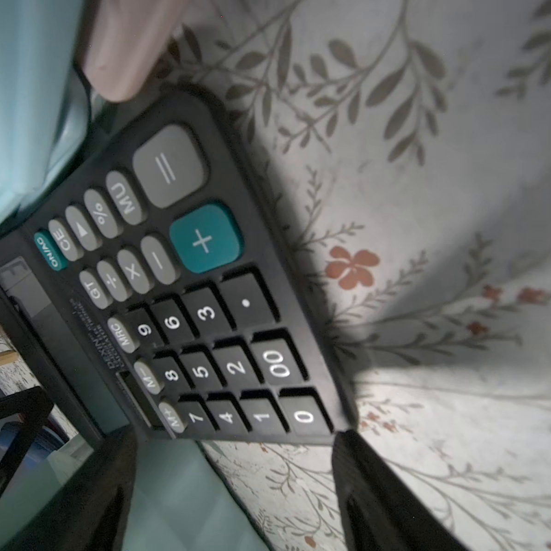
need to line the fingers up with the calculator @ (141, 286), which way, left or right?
The answer is left.
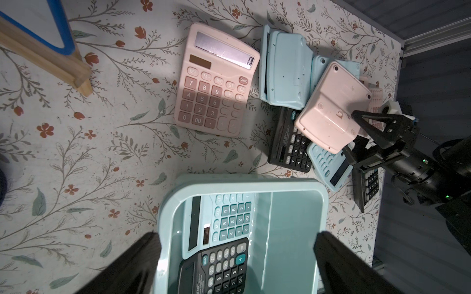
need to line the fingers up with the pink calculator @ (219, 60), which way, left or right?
The answer is left.
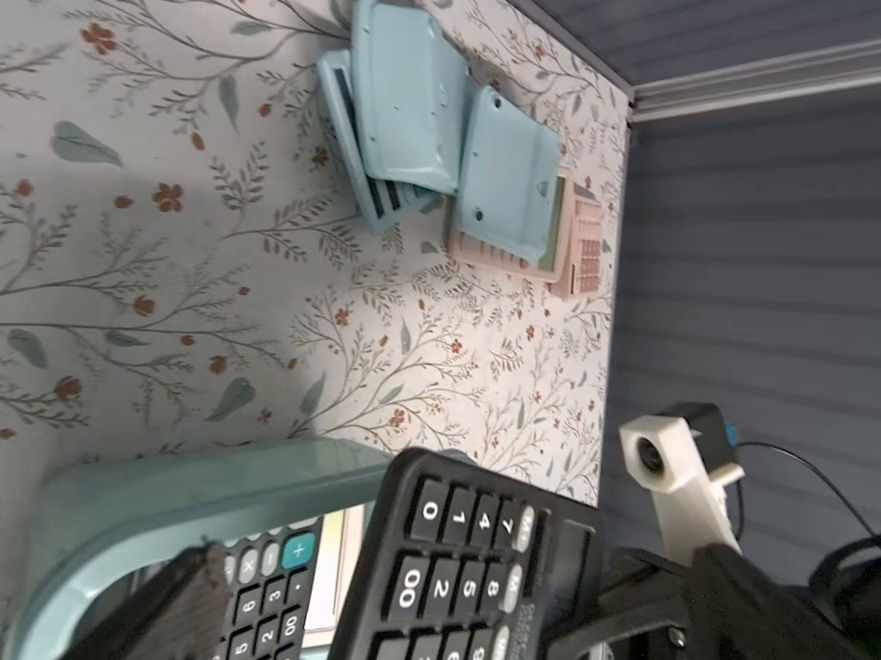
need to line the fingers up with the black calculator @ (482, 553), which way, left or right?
The answer is right.
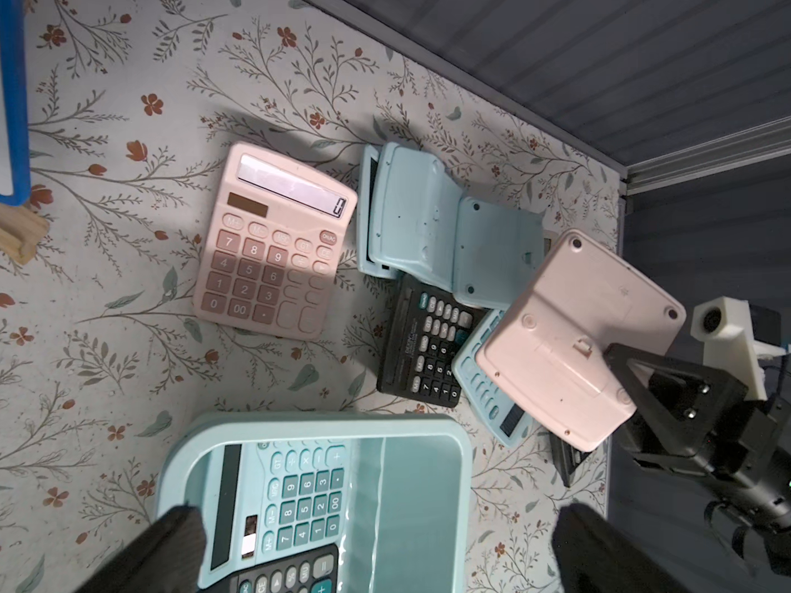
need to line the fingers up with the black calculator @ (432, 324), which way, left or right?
The answer is right.
